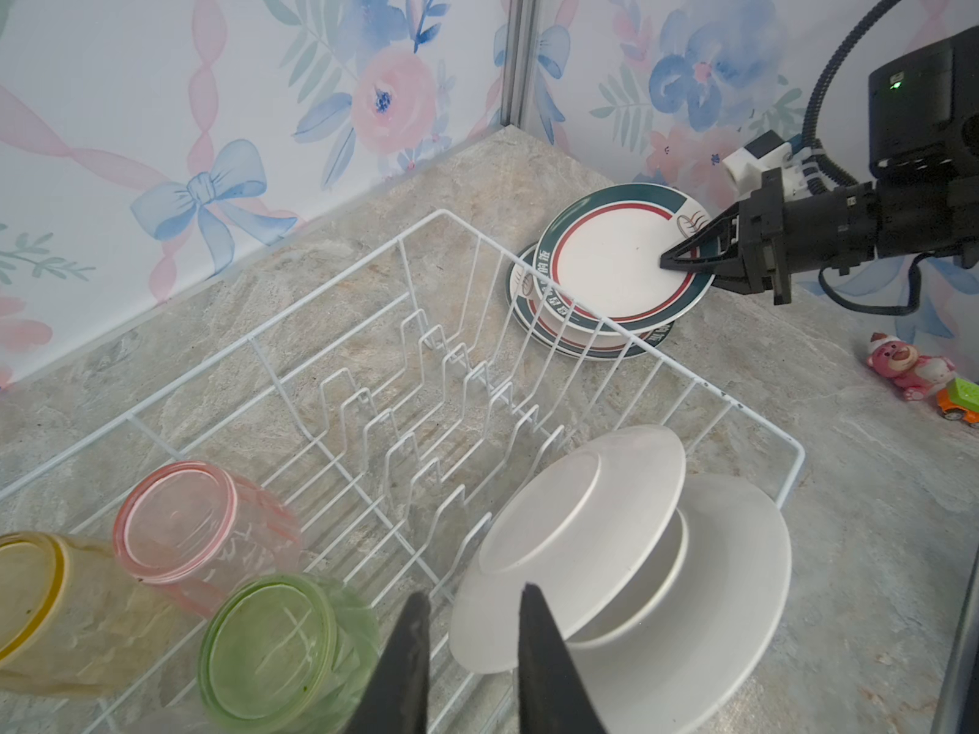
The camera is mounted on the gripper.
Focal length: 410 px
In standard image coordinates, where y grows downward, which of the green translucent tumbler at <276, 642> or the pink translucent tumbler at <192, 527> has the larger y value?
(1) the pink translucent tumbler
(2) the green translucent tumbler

(2) the green translucent tumbler

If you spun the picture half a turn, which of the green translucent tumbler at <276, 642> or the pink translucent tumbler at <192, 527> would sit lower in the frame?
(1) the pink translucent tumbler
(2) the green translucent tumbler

(1) the pink translucent tumbler

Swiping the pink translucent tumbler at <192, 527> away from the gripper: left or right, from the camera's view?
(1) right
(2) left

(2) left

